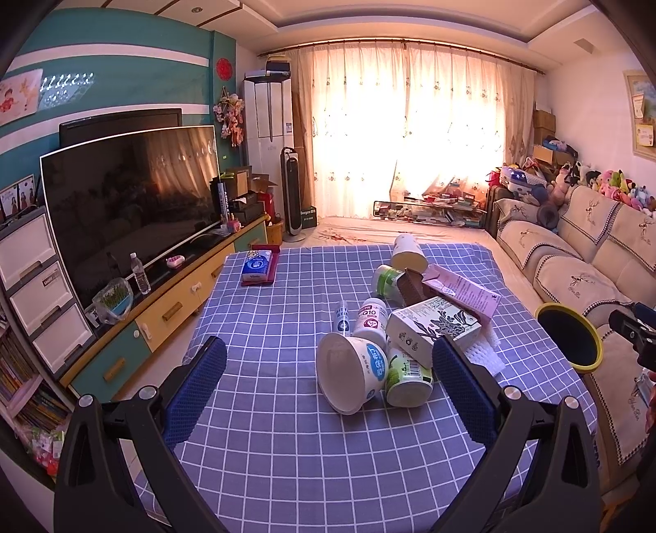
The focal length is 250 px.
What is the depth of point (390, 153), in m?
2.61
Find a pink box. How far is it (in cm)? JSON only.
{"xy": [461, 289], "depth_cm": 32.6}
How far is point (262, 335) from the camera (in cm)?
38.1
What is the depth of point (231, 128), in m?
2.04
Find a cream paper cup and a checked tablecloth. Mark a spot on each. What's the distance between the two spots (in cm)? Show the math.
Cream paper cup: pixel (405, 253), depth ≈ 49.0 cm
Checked tablecloth: pixel (287, 431), depth ≈ 23.9 cm
Difference in the image plane ≈ 29.4 cm
Depth difference = 49.0 - 23.9 = 25.1 cm
Straight-line distance = sqrt(difference in the image plane^2 + depth difference^2) = sqrt(29.4^2 + 25.1^2) = 38.7 cm
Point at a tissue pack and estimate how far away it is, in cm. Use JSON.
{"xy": [257, 267], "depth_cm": 51.5}
